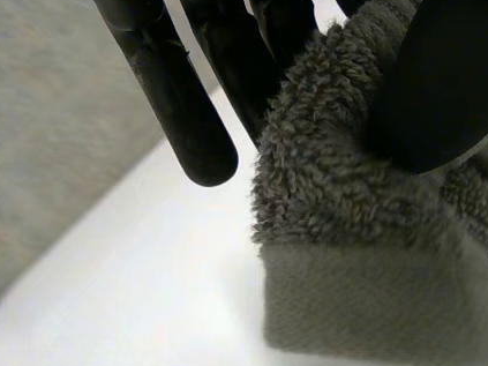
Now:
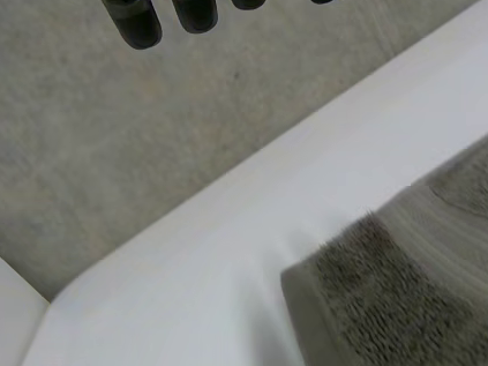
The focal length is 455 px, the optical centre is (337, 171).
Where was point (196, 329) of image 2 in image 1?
[152, 311]
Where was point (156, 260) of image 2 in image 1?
[93, 257]
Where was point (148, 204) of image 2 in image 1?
[68, 204]
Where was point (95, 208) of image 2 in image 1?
[12, 218]
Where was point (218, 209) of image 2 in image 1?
[145, 196]
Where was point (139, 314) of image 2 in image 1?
[90, 310]
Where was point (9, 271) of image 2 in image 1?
out of view
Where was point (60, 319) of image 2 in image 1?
[4, 333]
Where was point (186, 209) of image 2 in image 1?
[110, 201]
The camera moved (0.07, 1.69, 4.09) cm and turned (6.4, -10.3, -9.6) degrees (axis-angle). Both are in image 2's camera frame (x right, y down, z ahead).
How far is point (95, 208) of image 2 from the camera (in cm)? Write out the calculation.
Same point in image 1: (12, 218)
Lens distortion: too large to triangulate
Depth ≈ 57.1 cm
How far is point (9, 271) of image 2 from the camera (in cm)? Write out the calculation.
Same point in image 1: out of view, so can't triangulate
Depth ≈ 52.6 cm
